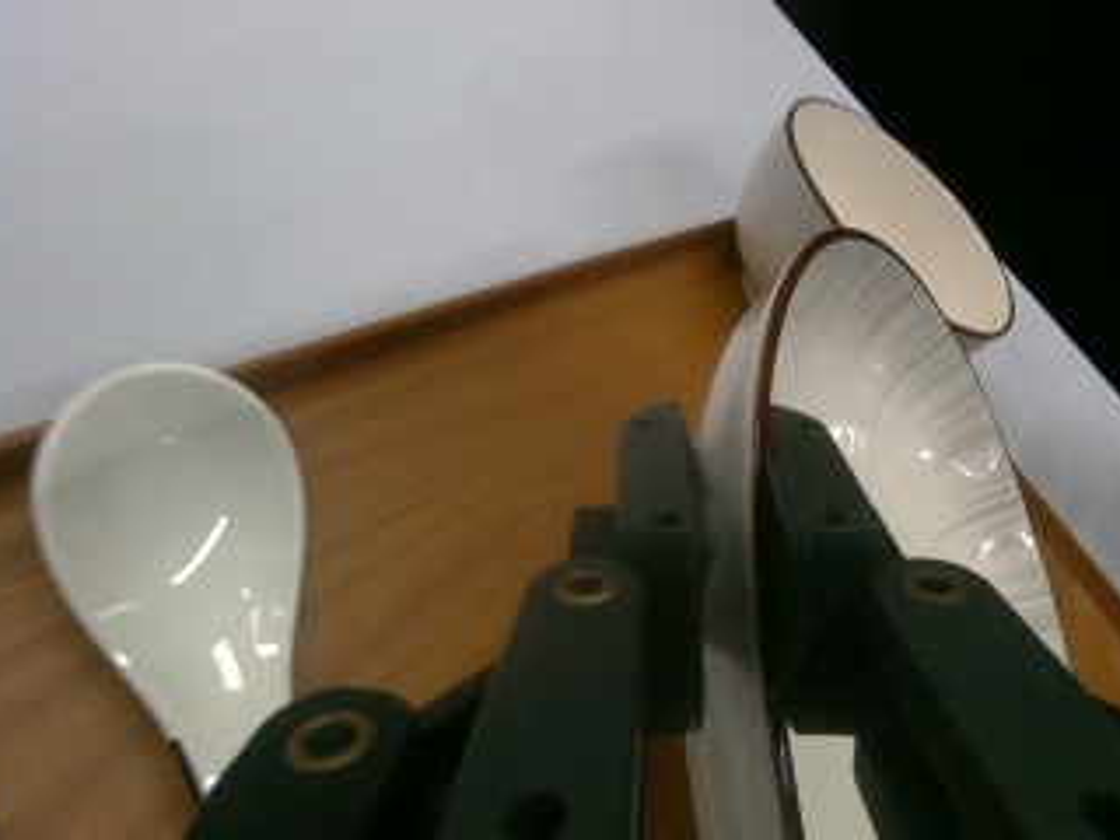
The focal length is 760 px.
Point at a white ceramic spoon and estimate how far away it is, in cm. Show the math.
Location: (166, 488)
Edges: (85, 390), (290, 678)
Size in the image = sqrt((290 - 85)^2 + (678 - 390)^2) = 354 px
Physical size: about 6.5 cm
Depth = focal length * physical size / size in the image = 760 * 6.5 / 354 = 14.0 cm
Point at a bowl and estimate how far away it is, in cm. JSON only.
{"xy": [806, 183], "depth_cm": 24.8}
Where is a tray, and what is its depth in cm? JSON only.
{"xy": [449, 411], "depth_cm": 20.3}
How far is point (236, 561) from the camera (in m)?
0.14
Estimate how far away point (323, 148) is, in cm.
23.2
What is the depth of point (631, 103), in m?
0.35
